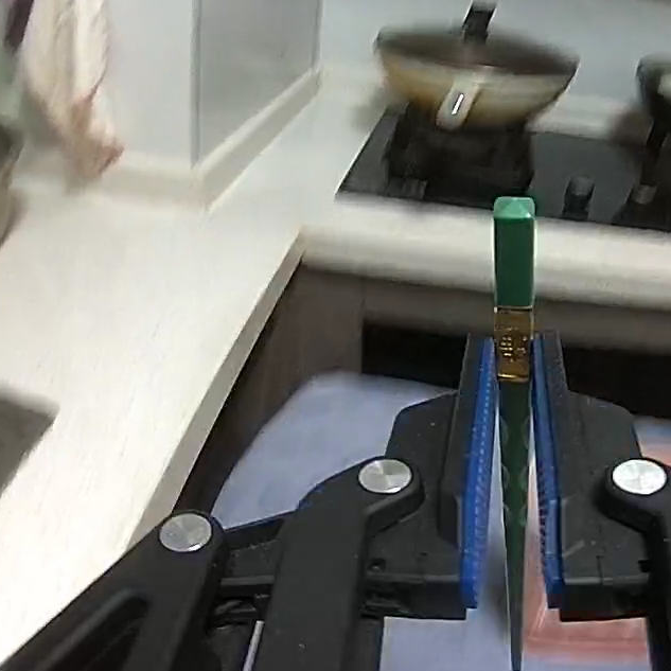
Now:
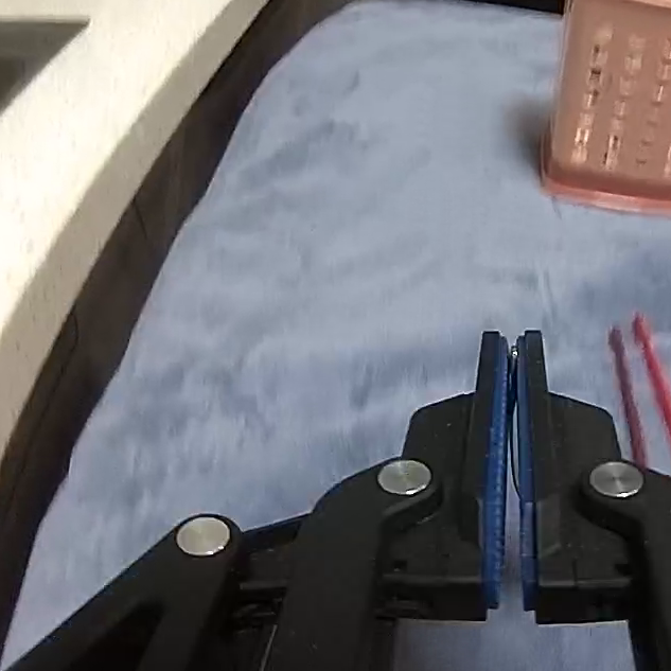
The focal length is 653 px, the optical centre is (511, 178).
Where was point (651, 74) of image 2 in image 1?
hidden
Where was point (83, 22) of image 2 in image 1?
[53, 413]
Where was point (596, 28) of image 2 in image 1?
hidden
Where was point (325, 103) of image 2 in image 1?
hidden
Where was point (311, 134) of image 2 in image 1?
hidden
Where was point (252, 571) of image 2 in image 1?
on the gripper
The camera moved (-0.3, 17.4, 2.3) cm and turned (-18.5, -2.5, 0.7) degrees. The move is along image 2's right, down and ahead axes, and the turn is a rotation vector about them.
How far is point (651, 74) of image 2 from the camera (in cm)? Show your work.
Same point in image 1: hidden, so can't triangulate
Depth by eye ≈ 35.3 cm
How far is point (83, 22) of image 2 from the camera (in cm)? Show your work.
Same point in image 1: (53, 413)
Lens distortion: too large to triangulate
Depth by eye ≈ 42.8 cm
